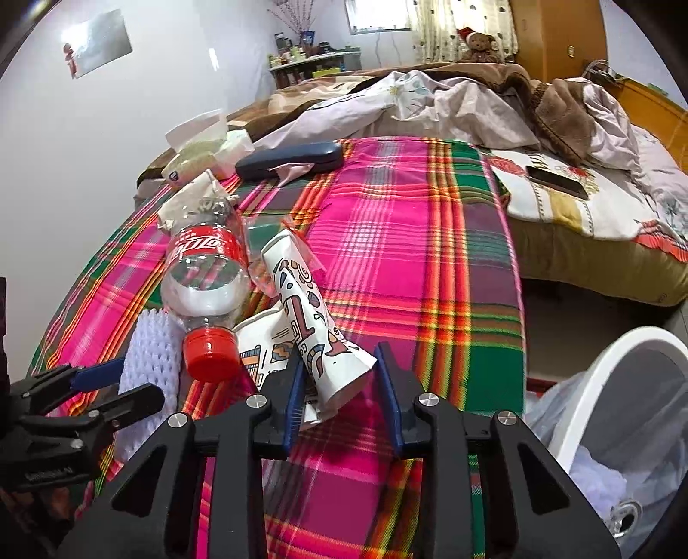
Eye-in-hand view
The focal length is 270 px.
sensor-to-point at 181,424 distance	6.2 cm
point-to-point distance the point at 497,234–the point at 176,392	25.8 cm
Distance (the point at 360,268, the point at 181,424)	14.5 cm
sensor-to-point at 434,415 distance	7.0 cm
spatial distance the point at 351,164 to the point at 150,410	30.4 cm
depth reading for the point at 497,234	17.9 cm
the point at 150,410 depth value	11.3 cm
